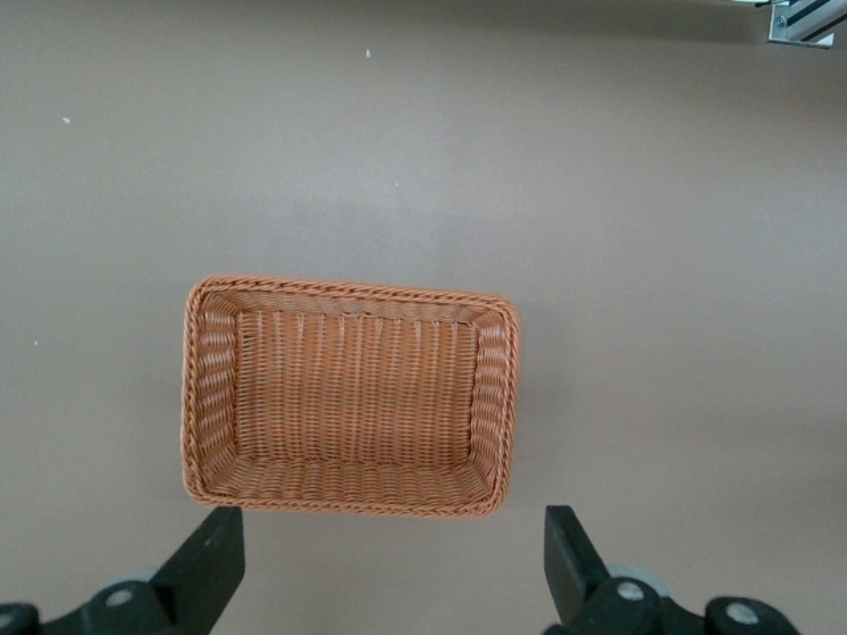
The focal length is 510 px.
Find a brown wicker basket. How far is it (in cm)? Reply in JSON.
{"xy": [351, 289], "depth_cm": 52.9}
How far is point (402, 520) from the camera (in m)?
0.619
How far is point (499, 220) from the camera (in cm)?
59.3
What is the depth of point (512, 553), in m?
0.634
